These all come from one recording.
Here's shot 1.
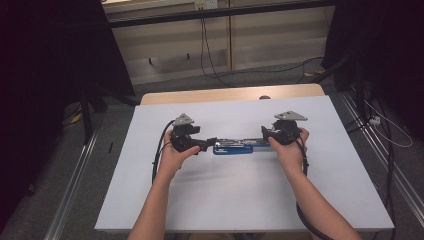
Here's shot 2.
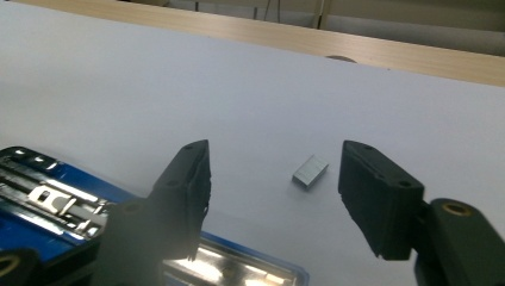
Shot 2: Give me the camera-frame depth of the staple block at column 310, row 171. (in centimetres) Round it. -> 17 centimetres.
